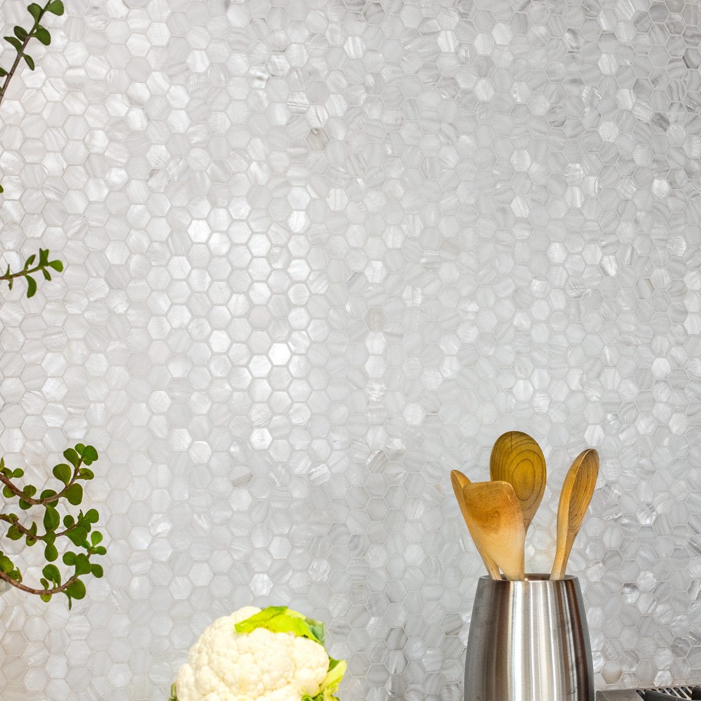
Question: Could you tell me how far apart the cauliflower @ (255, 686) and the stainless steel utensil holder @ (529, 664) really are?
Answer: Roughly 1.1 feet.

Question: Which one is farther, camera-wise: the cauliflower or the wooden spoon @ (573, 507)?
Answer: The wooden spoon.

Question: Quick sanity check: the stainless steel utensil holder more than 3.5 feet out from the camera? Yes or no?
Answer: Yes.

